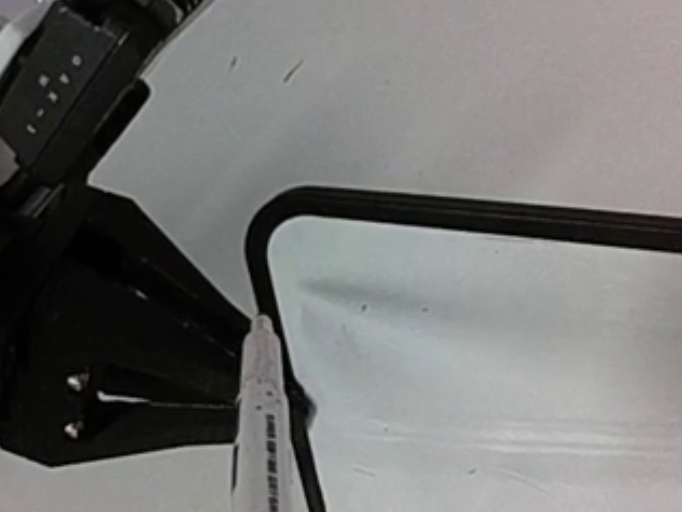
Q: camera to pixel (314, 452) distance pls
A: 209 millimeters, roughly.
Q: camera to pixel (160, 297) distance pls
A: 198 millimeters, roughly.
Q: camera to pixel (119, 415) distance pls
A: 200 millimeters, roughly.
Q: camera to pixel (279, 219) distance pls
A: 166 millimeters, roughly.
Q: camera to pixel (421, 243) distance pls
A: 150 millimeters, roughly.
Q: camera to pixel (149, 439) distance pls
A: 205 millimeters, roughly.
